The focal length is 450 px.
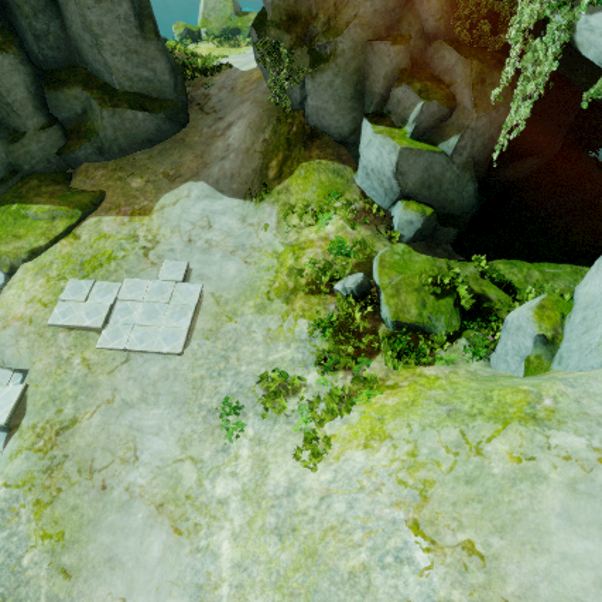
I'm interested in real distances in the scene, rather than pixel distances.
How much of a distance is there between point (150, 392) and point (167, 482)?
2452 millimetres

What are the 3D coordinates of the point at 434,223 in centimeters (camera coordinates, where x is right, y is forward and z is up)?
(405, 1341, 232)

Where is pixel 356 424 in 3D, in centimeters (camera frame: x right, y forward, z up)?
(117, 926, -253)

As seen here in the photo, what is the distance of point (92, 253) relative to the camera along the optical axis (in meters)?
14.8

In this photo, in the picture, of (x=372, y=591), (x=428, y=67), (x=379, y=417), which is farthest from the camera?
(x=428, y=67)

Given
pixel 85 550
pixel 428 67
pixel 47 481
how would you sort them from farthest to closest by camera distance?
pixel 428 67
pixel 47 481
pixel 85 550

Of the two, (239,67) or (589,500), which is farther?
(239,67)

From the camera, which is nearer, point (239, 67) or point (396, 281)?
point (396, 281)

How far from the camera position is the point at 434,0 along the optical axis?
443 inches

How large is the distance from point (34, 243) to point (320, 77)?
10.4 metres

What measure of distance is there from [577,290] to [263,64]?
1147cm

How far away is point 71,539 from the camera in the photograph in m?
10.1

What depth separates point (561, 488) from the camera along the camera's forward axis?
5.74 metres

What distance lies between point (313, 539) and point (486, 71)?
11462 mm

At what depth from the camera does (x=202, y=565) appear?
29.7 feet

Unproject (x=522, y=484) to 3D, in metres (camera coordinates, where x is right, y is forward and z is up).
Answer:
(2.99, 5.99, -2.46)

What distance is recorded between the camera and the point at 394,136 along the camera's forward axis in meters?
12.4

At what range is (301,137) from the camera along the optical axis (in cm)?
1469

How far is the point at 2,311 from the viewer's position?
13.8 meters

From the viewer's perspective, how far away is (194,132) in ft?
59.3

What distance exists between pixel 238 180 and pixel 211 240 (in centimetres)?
266

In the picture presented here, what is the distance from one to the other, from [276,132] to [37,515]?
12.6m
